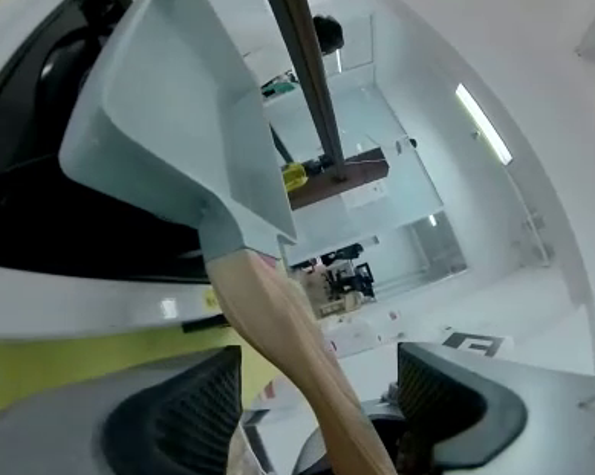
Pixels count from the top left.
- which farther the spot at pixel <450, 167> or the spot at pixel <383, 268>: the spot at pixel <383, 268>
- which farther the spot at pixel <499, 93> or the spot at pixel <470, 222>: the spot at pixel <470, 222>
- which farther the spot at pixel <471, 155> or the spot at pixel <441, 72>: the spot at pixel <471, 155>
- the spot at pixel <347, 142> observed depth: 3.45 metres
